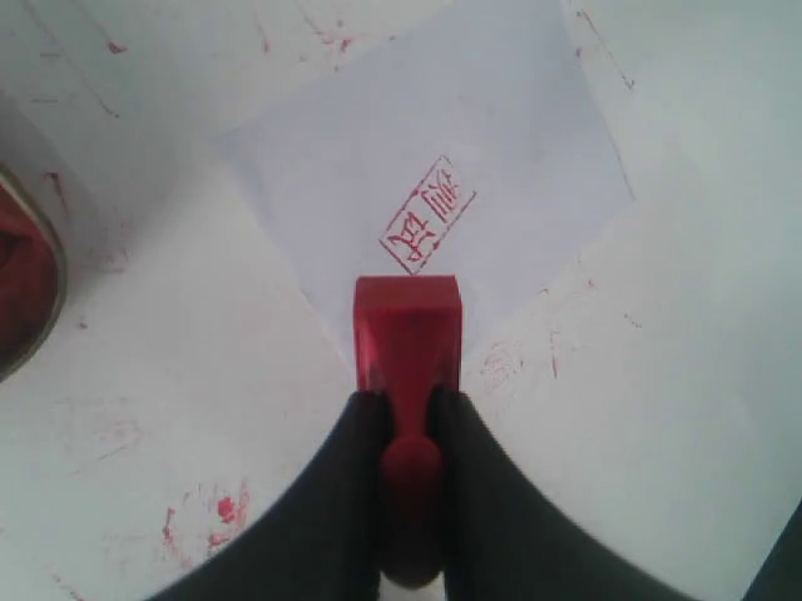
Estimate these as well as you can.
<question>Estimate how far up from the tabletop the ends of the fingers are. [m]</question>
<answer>0.078 m.</answer>
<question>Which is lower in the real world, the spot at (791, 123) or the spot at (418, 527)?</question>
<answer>The spot at (791, 123).</answer>
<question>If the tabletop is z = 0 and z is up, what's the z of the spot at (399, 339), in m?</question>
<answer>0.080 m.</answer>
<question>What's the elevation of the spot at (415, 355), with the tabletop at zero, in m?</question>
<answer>0.083 m.</answer>
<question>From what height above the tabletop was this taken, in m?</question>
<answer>0.177 m.</answer>
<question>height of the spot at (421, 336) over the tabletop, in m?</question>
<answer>0.081 m.</answer>
